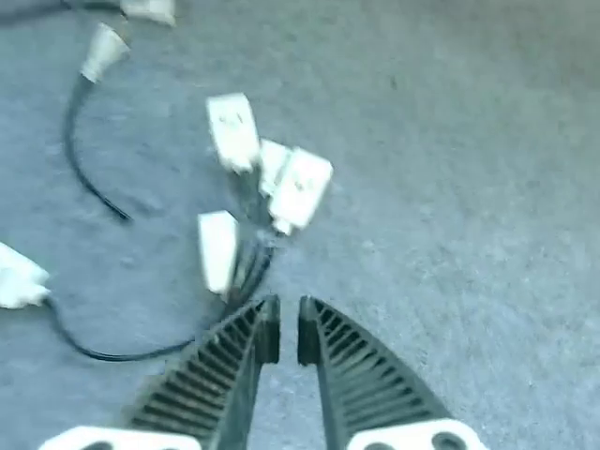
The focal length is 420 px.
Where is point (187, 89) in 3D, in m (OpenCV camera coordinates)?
(-0.093, -0.104, 0.324)

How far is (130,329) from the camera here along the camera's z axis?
0.279 m

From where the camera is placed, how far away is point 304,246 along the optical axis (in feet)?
0.991

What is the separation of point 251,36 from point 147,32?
8.1 cm

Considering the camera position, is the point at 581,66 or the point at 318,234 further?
the point at 581,66

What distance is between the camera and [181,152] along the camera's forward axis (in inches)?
12.26

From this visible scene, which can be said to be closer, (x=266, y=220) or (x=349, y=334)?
(x=349, y=334)

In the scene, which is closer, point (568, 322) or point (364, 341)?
point (364, 341)

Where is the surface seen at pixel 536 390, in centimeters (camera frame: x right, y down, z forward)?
(15.6, 11.4, 29.2)

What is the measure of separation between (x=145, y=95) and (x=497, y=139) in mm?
275

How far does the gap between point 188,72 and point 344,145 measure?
0.436 ft

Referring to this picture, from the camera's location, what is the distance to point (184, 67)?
0.329 meters

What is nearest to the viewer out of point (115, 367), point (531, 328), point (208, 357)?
point (208, 357)

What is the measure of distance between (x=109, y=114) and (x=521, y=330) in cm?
33.7

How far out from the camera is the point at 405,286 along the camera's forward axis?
0.985 feet

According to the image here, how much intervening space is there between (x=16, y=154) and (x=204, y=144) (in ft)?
0.434

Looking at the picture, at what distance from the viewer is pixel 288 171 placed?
28.6cm

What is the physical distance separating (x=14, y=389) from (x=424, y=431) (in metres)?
0.286

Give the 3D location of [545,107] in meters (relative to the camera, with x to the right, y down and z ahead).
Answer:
(0.194, -0.097, 0.349)

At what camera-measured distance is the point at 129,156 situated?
308mm

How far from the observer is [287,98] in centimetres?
33.0

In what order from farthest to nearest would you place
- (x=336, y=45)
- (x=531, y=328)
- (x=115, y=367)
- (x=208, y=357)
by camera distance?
1. (x=336, y=45)
2. (x=531, y=328)
3. (x=115, y=367)
4. (x=208, y=357)

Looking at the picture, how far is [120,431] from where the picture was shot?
0.073 metres
